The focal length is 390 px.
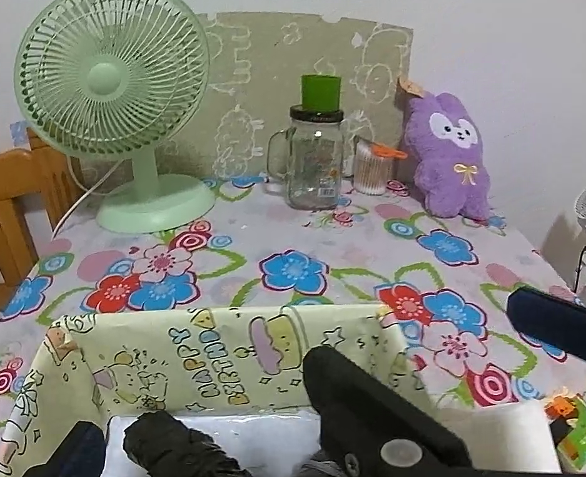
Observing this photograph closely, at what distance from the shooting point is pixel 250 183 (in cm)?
62.8

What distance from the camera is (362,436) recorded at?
0.229ft

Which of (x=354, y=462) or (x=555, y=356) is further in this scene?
(x=555, y=356)

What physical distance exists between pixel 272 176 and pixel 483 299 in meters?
0.394

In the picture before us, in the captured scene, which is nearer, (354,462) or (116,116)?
(354,462)

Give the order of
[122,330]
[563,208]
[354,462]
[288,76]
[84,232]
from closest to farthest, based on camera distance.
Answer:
[354,462] < [122,330] < [84,232] < [288,76] < [563,208]

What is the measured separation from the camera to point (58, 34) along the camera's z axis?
303mm

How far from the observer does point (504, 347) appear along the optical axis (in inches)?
12.79

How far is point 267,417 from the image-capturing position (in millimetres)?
234

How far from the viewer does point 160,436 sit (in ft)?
0.617

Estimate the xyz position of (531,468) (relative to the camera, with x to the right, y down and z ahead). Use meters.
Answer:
(0.152, 0.126, 0.170)

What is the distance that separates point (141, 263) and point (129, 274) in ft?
0.073

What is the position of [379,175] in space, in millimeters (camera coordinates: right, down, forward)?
(138, -103, 602)

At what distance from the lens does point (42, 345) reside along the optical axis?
0.166 metres

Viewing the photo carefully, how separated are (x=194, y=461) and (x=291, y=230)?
1.139 feet

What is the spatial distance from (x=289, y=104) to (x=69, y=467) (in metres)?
0.607

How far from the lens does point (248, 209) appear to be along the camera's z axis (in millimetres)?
539

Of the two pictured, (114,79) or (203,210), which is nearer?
(114,79)

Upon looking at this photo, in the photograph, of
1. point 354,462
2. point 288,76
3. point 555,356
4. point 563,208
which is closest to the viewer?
point 354,462

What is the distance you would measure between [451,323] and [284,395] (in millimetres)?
207

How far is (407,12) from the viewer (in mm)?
547

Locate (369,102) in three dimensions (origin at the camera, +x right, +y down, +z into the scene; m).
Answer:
(0.132, -0.234, 0.623)

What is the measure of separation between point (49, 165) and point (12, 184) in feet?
0.296
